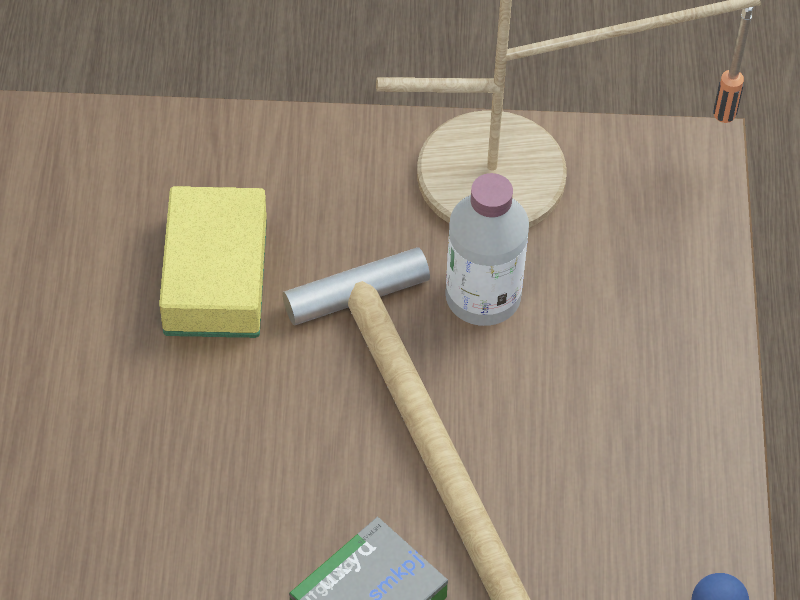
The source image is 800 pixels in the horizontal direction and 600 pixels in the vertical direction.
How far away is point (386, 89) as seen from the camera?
1.644 m

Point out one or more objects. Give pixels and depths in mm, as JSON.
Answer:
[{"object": "sponge", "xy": [213, 262], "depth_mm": 1653}, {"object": "bottle", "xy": [486, 253], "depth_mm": 1598}]

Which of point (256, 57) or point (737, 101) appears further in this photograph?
point (256, 57)

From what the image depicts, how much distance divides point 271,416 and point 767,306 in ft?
4.217

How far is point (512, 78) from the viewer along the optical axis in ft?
9.790

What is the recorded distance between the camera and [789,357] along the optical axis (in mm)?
2740

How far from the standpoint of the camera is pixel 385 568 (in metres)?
1.526

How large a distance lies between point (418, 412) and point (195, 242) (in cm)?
21.8

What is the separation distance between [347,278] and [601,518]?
26.5cm

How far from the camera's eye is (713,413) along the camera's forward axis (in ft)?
5.363

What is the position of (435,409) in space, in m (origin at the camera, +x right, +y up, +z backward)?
(0.026, -0.080, -1.610)

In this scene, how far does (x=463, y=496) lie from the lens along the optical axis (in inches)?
61.53

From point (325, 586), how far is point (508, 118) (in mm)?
447

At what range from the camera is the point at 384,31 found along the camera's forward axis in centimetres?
302.7

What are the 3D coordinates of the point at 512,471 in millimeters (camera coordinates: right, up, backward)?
(82, -125, -1604)

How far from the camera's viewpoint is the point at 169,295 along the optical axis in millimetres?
1636

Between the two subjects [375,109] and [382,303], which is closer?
[382,303]

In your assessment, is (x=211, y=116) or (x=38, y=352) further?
(x=211, y=116)
